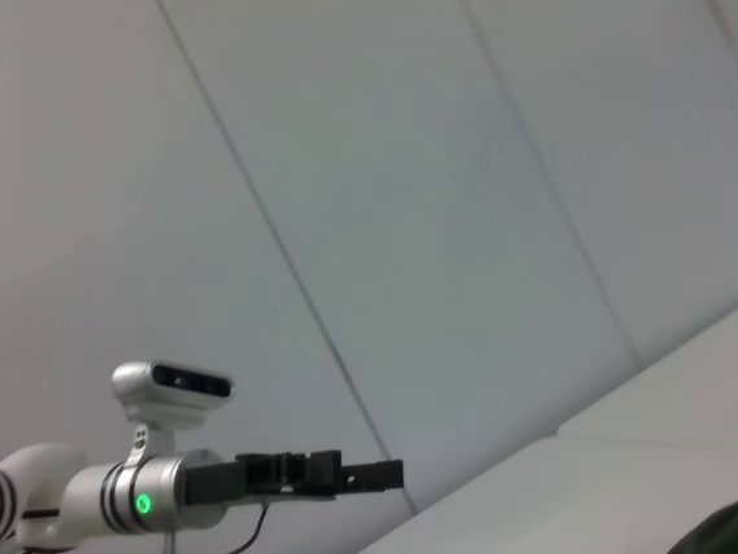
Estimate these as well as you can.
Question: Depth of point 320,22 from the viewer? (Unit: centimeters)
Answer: 101.2 cm.

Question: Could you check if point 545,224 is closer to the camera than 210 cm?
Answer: Yes.

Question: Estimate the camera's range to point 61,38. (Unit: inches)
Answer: Maybe 35.3 in.

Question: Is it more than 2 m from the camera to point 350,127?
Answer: No.

